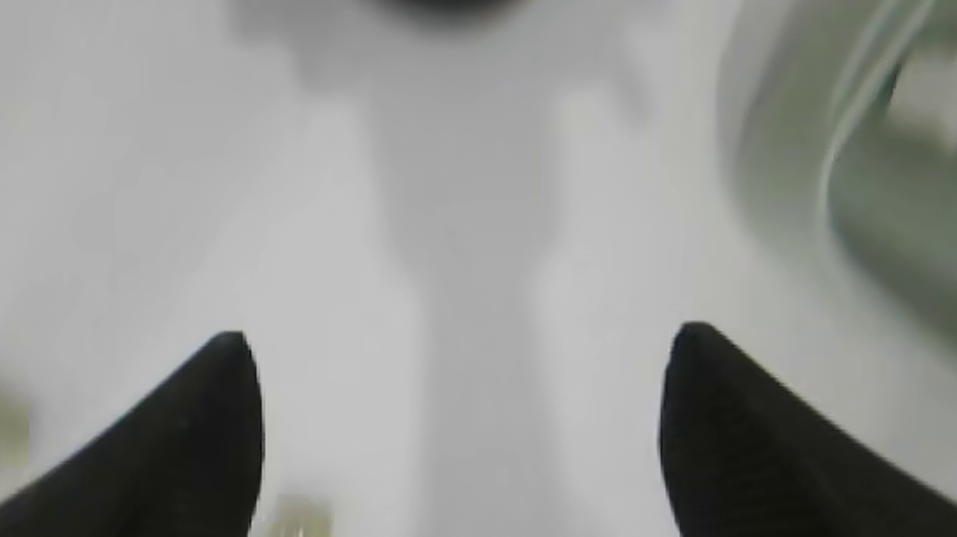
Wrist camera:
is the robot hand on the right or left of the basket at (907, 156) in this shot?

left

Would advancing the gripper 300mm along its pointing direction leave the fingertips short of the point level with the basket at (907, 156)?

no

